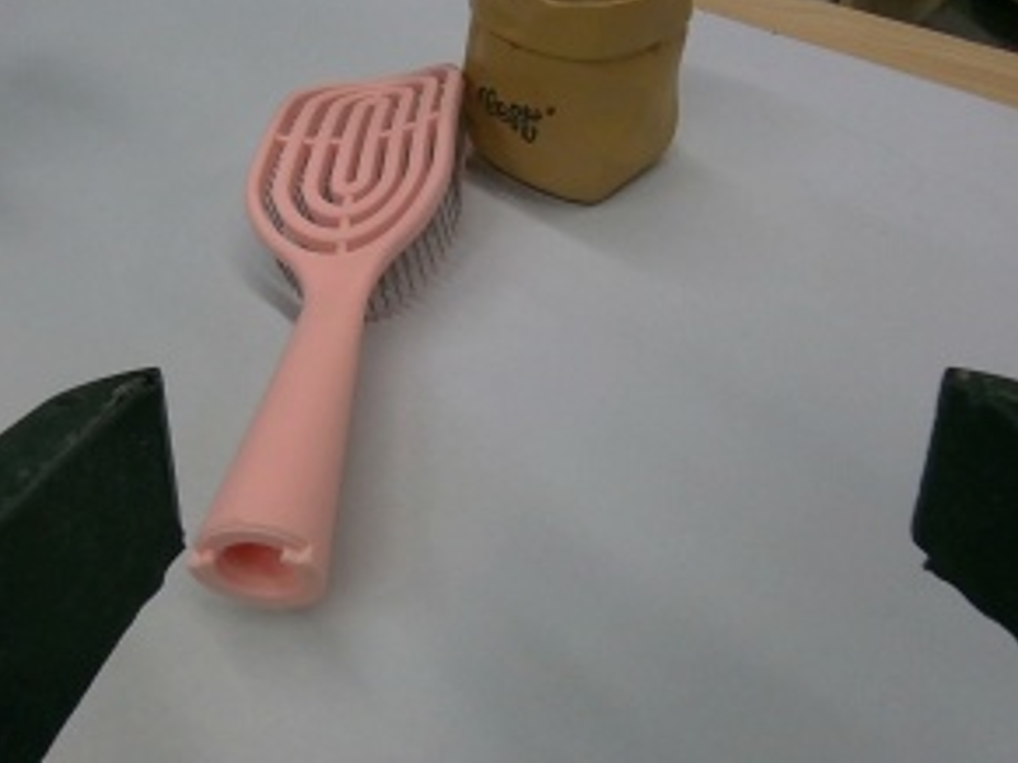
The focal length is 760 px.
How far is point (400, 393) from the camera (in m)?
0.231
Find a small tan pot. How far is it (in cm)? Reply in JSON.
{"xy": [575, 36], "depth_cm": 24.1}
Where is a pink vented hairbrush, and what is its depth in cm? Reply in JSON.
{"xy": [355, 183], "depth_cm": 25.3}
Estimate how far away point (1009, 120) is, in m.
0.312
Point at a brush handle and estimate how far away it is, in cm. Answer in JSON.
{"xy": [260, 547], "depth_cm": 17.5}
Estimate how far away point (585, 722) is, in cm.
16.4
